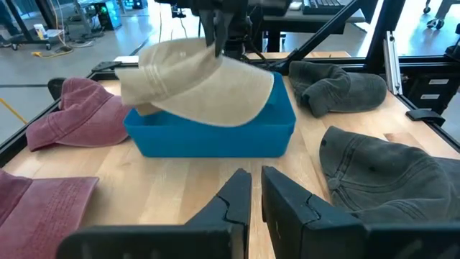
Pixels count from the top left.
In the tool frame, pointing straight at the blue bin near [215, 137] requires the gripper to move down.
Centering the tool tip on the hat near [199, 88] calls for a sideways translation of 0.050 m left.
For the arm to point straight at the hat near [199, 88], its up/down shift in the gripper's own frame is 0.010 m up.
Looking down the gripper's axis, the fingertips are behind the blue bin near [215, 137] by 0.214 m.
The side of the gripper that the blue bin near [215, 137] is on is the left.
